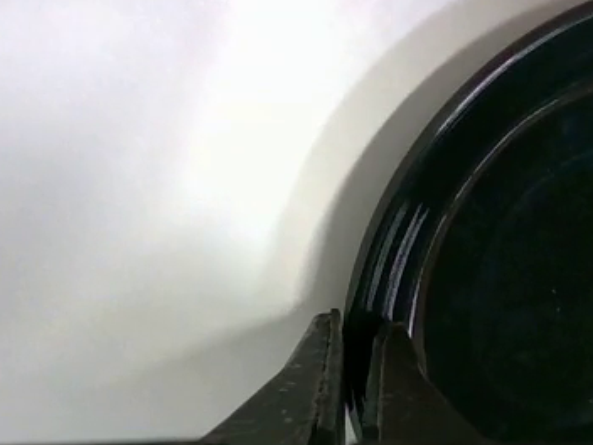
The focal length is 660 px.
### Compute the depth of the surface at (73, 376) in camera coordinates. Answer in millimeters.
148

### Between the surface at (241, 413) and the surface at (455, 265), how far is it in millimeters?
74

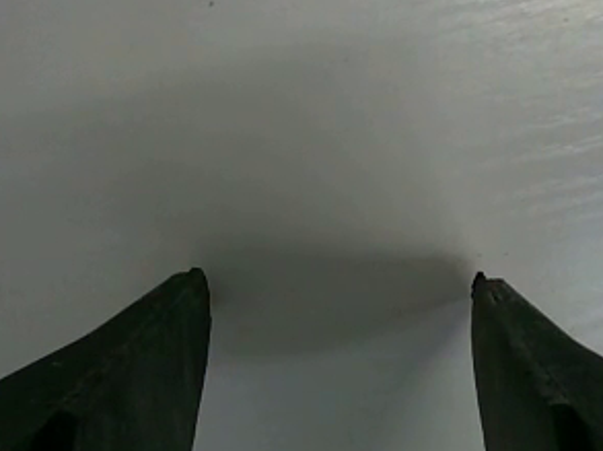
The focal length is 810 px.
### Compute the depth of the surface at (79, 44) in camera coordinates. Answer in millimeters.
140

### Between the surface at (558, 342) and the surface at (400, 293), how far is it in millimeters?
52

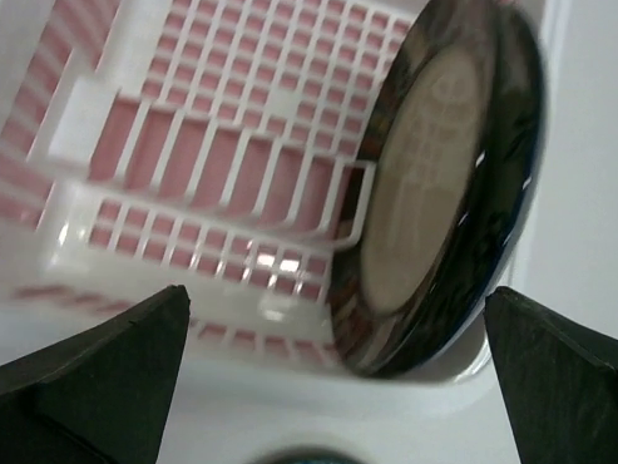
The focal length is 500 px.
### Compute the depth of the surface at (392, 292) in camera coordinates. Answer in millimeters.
266

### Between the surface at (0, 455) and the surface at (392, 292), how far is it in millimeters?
215

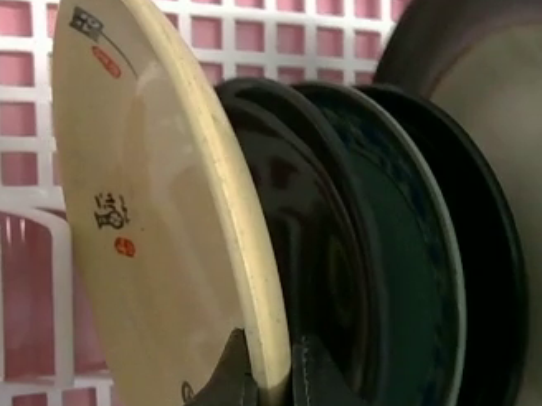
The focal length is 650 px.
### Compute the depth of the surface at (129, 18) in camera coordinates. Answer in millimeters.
151

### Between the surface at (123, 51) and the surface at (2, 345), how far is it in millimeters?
116

